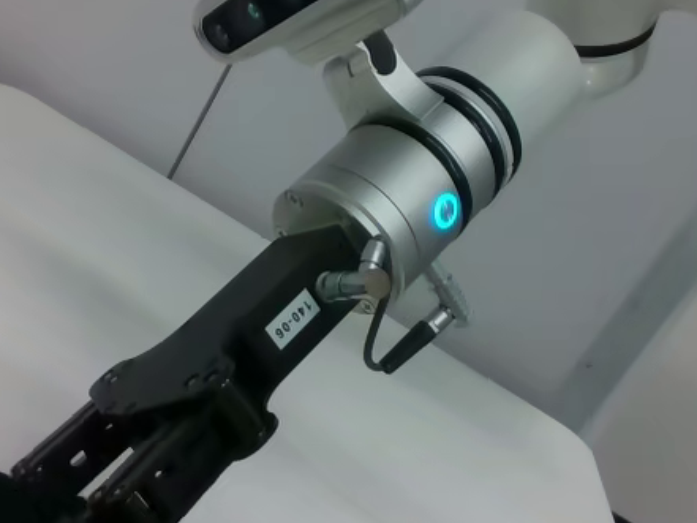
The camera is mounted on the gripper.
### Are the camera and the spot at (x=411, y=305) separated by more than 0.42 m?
Yes

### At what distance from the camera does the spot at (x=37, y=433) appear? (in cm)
39.8

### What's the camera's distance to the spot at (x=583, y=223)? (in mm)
832

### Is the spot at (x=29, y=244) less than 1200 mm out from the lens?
Yes

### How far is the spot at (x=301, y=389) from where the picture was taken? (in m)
0.593

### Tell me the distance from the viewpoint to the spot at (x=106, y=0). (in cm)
83.1

